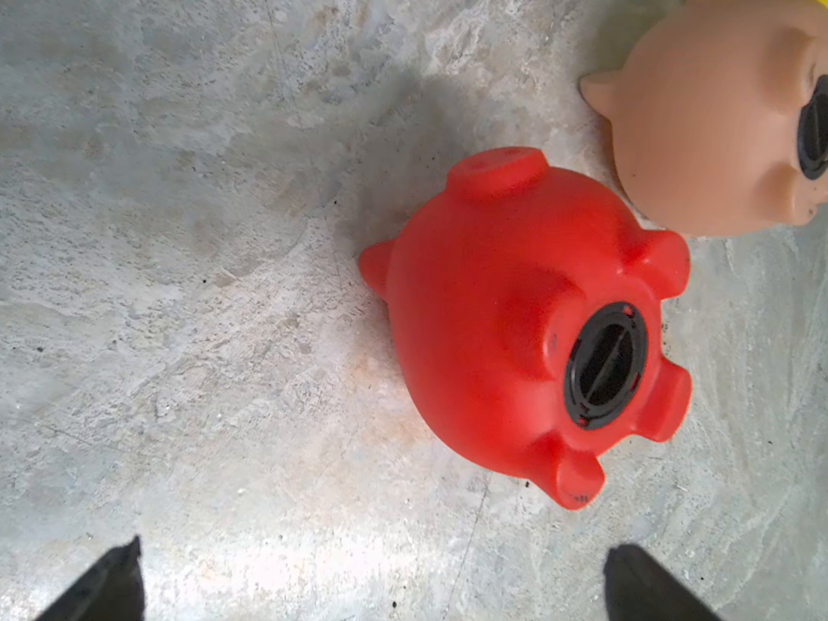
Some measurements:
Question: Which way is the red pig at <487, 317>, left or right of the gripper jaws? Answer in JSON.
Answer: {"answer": "right"}

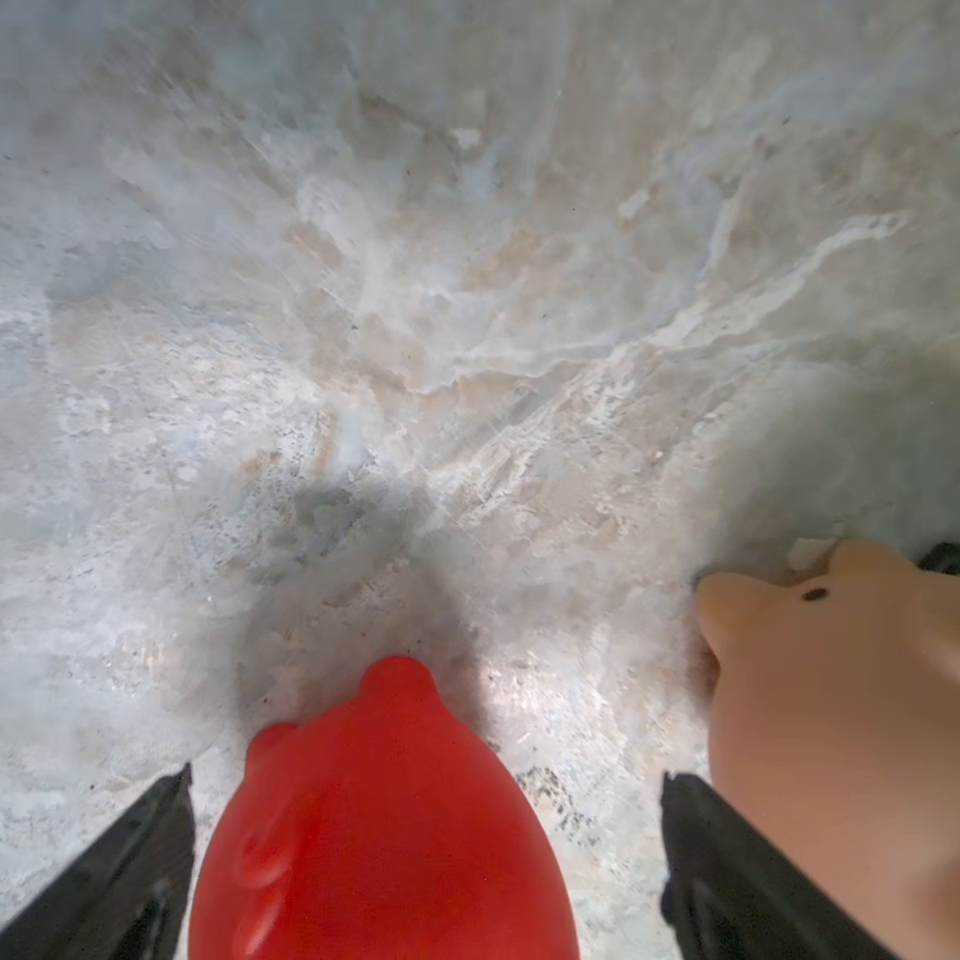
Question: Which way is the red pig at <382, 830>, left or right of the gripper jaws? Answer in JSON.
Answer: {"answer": "left"}

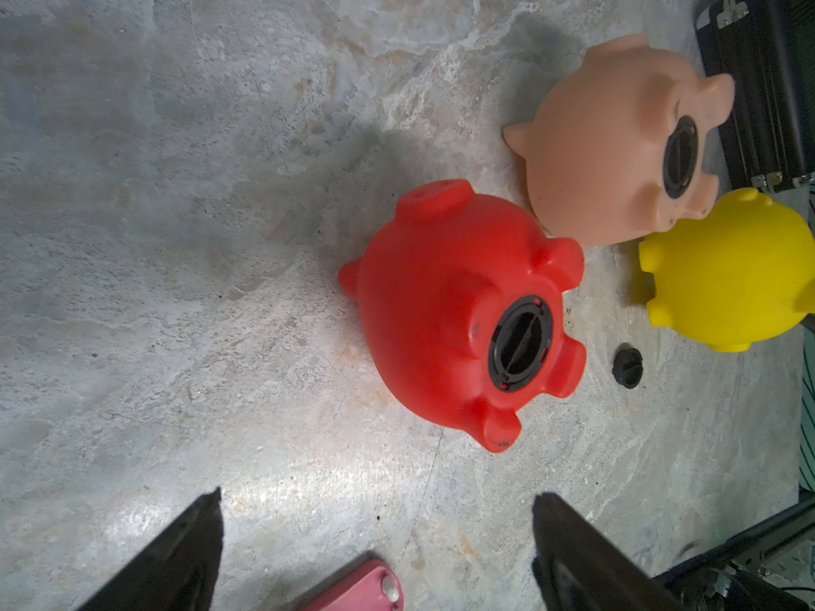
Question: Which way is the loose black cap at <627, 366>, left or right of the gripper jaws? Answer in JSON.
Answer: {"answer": "right"}

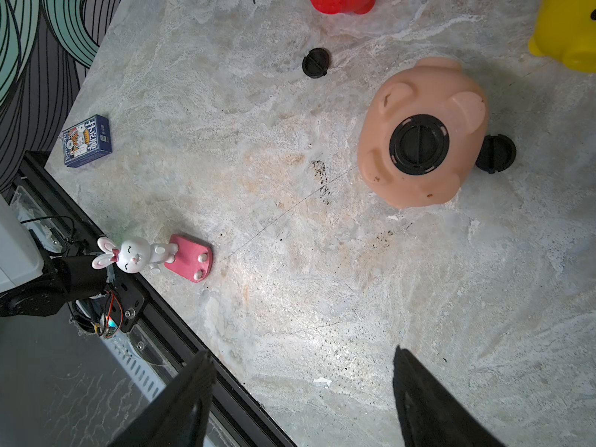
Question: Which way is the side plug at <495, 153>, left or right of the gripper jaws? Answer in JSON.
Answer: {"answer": "right"}

